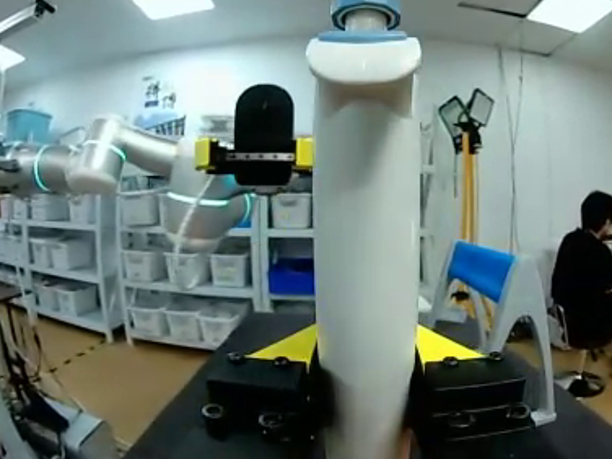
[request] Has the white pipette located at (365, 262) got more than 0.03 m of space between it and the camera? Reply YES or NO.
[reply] YES
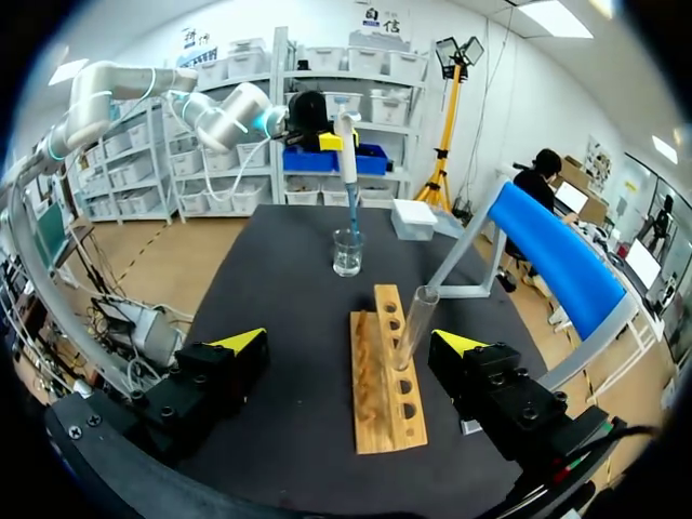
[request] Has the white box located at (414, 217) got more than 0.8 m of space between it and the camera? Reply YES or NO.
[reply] NO
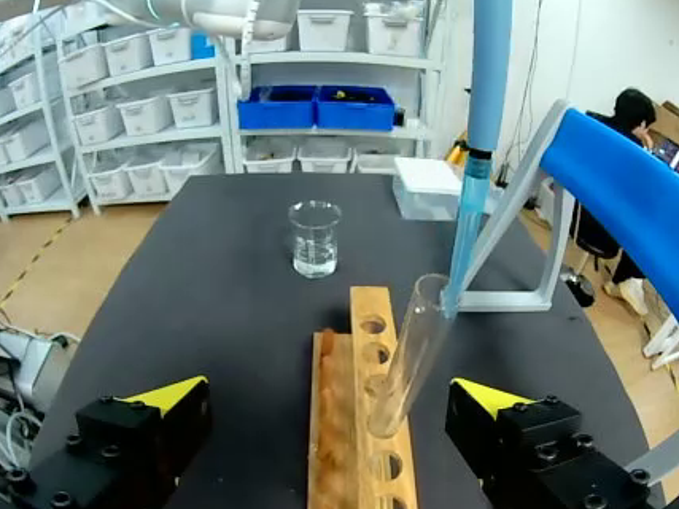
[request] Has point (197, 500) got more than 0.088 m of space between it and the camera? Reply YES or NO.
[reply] YES
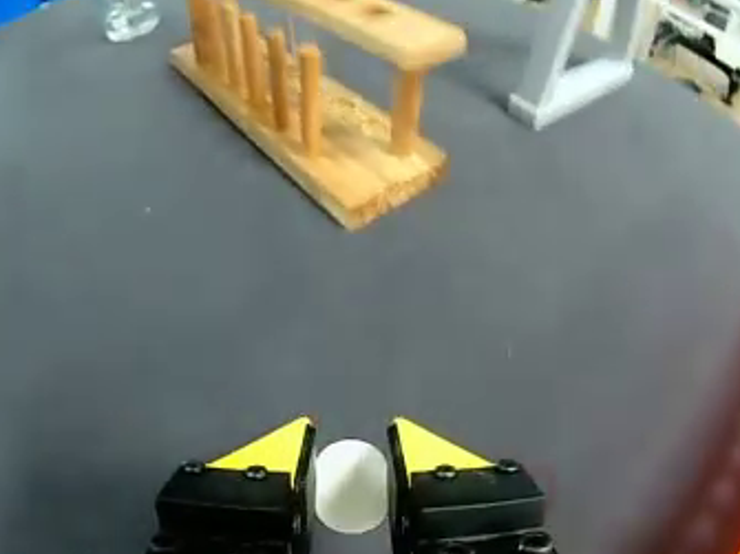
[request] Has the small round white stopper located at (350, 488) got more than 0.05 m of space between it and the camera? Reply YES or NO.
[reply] YES
